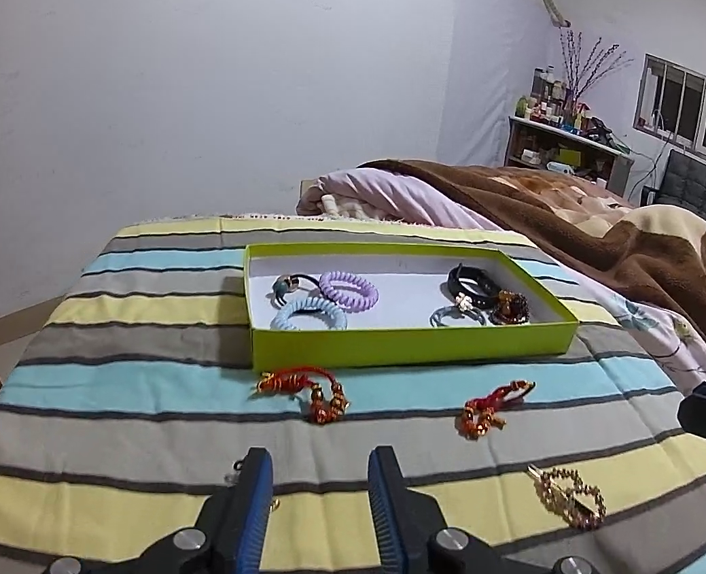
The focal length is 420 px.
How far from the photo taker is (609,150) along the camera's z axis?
1932 mm

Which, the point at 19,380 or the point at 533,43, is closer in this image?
the point at 19,380

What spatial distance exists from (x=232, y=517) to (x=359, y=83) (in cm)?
170.7

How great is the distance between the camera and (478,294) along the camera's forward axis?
42.0 centimetres

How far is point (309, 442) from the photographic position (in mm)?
226

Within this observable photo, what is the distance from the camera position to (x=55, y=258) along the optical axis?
3.484 feet

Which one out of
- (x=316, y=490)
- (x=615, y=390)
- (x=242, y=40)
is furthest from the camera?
(x=242, y=40)

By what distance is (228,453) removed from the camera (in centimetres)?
21.0

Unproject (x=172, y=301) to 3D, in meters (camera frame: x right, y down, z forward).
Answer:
(-0.156, 0.010, 0.340)

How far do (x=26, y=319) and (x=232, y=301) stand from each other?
3.728ft

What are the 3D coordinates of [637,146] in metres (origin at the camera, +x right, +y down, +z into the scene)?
(1.805, -0.960, 2.102)

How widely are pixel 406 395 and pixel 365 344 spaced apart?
4.4cm

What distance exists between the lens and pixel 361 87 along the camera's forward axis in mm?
1557

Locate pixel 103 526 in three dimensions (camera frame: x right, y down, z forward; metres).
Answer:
(-0.121, 0.113, 0.152)

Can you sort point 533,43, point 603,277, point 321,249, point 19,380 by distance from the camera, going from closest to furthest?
point 19,380, point 321,249, point 603,277, point 533,43

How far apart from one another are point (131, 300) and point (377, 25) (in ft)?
5.242

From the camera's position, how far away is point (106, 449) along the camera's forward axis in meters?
0.194

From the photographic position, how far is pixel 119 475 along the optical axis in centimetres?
18.1

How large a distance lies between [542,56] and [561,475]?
115.75 inches

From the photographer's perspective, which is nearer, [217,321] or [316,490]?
[316,490]

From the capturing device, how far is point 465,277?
0.438 meters

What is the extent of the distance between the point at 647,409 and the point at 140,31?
1.395 metres

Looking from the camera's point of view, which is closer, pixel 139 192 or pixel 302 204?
pixel 302 204
